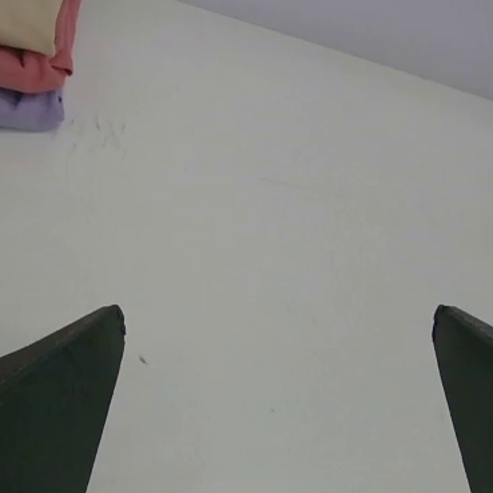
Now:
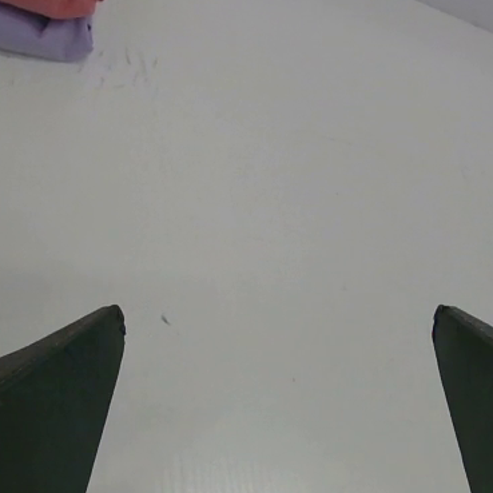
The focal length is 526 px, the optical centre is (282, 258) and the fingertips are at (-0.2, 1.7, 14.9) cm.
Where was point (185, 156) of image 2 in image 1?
[154, 210]
